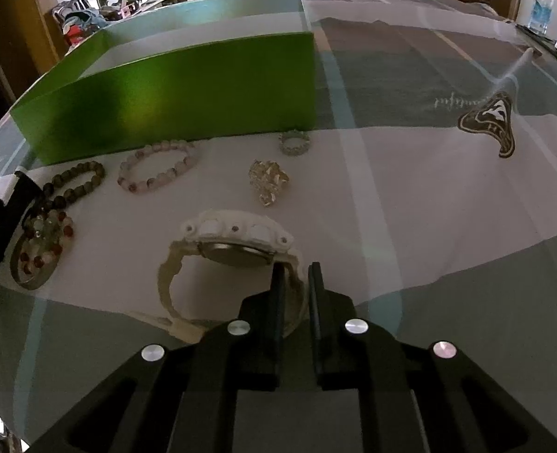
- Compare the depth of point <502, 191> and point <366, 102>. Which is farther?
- Looks like point <366, 102>.
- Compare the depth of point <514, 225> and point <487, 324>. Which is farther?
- Looks like point <514, 225>.
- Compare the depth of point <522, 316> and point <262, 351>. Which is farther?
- Looks like point <522, 316>.
